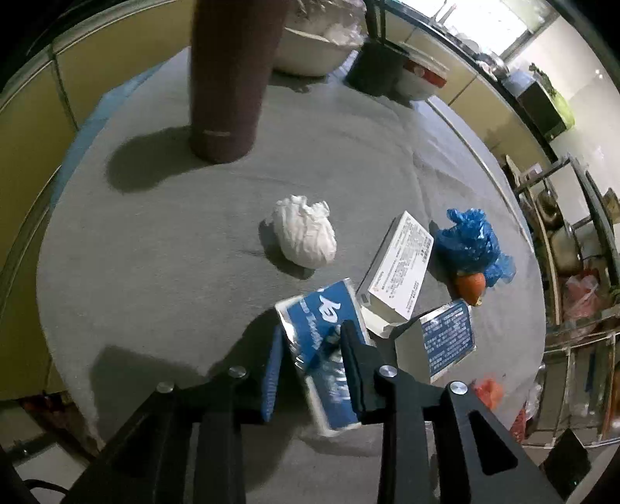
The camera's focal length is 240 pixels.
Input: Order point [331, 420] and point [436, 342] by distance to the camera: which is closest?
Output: point [331, 420]
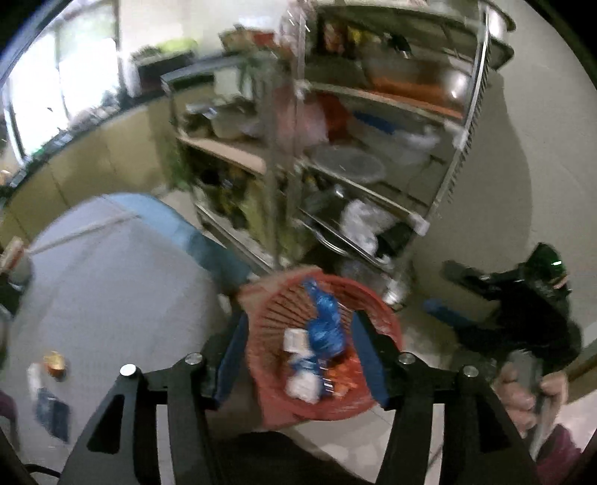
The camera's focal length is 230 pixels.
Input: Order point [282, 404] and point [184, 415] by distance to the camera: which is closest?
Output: point [184, 415]
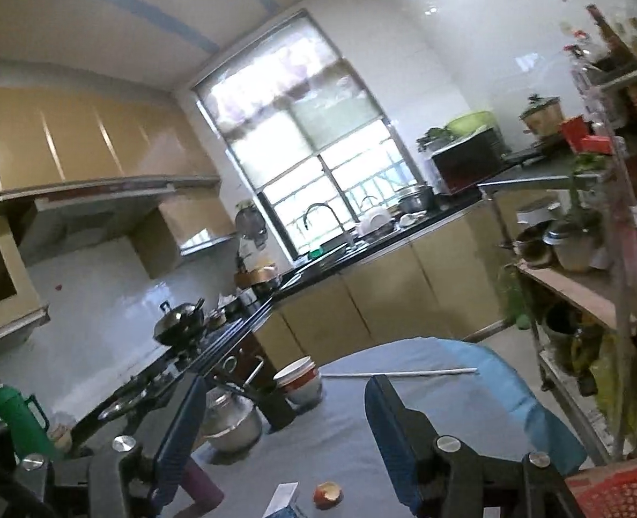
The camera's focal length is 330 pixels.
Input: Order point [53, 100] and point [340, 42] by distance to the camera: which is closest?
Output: point [53, 100]
